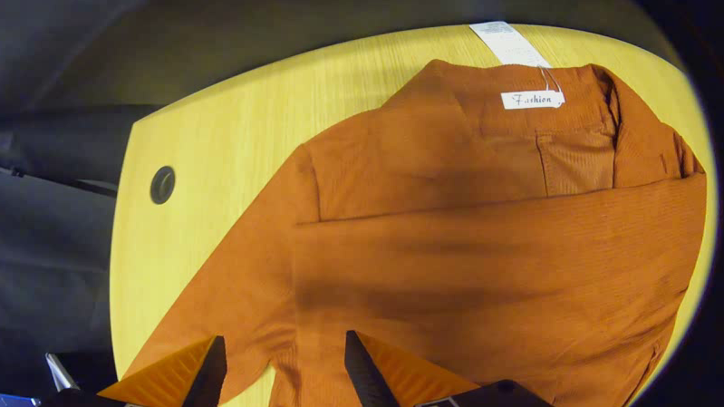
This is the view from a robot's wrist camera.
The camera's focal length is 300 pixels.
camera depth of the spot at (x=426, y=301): 18.7 cm.
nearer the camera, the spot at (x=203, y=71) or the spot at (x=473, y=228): The spot at (x=473, y=228).
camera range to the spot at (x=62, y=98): 18.0 cm.
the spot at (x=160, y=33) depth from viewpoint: 16.6 cm.
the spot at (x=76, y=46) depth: 12.0 cm.
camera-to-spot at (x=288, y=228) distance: 23.1 cm.
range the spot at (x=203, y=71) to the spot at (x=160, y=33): 11.2 cm.
